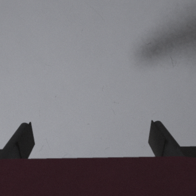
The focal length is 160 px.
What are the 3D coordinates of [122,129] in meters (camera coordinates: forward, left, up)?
(0.237, -0.035, -0.046)

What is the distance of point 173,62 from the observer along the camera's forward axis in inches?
7.10

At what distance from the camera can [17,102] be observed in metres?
0.267

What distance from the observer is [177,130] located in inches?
8.46

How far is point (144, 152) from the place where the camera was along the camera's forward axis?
0.245 m

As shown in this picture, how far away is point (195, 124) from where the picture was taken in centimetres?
20.5

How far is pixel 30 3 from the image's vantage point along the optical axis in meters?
0.191

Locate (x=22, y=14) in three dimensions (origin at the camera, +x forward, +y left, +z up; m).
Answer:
(0.199, 0.092, 0.100)

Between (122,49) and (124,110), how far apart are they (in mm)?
79

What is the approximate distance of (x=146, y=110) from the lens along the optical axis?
0.213 meters

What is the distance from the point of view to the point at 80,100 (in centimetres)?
23.2

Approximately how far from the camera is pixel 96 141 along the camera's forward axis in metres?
0.260

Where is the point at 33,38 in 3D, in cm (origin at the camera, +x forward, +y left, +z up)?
(20.9, 8.2, 7.5)
